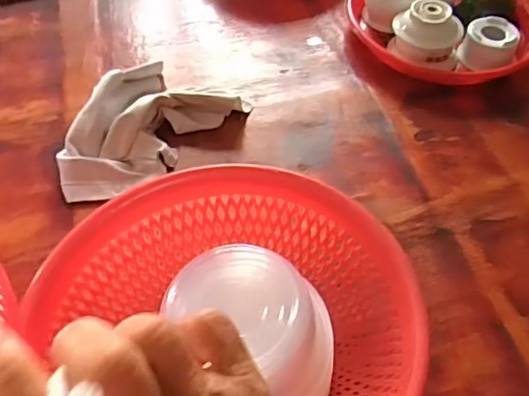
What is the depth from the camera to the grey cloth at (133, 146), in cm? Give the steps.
Edge pixels: (66, 201), (215, 89)
True span parallel to the image plane ≈ 19.1 cm
Apparent span = √((215 - 66)² + (201 - 89)²) = 186 px
Focal length ≈ 560 px
Distance = focal length · true span / apparent span = 560 · 19.1 / 186 = 57.5 cm
